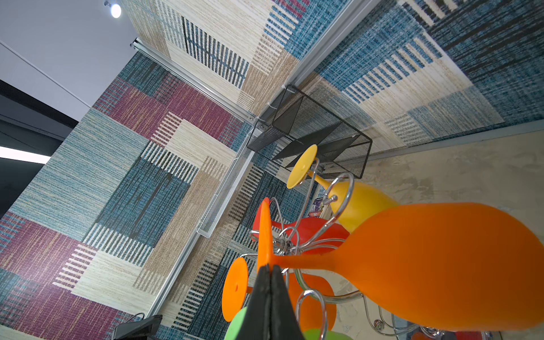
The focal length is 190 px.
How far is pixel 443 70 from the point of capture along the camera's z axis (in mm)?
368

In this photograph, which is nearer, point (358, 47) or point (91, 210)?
point (358, 47)

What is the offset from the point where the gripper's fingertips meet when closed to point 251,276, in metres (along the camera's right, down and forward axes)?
(-0.077, 0.393, 0.742)

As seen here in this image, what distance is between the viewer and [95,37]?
6.167ft

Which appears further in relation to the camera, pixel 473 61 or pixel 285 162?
pixel 285 162

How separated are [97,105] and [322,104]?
81.8cm

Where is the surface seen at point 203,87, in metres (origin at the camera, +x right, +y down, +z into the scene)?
(-0.286, -0.328, 0.829)

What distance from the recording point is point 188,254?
2.456 ft

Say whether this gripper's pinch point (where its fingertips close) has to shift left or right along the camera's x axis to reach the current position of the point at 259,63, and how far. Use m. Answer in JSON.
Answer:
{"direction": "left", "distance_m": 0.030}

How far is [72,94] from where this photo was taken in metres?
1.970

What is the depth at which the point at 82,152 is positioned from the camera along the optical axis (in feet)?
2.237

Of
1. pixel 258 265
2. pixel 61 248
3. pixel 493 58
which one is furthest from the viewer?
pixel 61 248

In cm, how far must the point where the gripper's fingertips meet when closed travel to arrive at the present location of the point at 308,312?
22.1

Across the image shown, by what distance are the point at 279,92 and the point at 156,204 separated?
2.003 ft

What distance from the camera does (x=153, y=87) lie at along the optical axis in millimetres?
782

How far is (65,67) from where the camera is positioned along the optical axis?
1.757 m

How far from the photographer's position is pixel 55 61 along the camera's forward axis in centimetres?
165.6

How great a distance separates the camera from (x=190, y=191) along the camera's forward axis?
2.605ft

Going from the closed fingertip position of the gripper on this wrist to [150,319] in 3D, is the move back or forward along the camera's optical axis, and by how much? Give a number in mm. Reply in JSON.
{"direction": "forward", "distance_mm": 238}

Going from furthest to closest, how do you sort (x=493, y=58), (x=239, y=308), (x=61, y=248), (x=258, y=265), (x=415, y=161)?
(x=61, y=248) > (x=415, y=161) > (x=493, y=58) > (x=239, y=308) > (x=258, y=265)

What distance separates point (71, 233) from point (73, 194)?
12.6 centimetres

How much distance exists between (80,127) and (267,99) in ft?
2.243

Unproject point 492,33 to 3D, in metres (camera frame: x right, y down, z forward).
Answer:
(0.343, -0.194, 0.293)

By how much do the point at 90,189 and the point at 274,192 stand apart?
2.314 feet

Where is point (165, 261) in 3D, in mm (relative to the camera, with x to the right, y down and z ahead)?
(-401, 338, 742)

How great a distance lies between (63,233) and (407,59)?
3.571ft
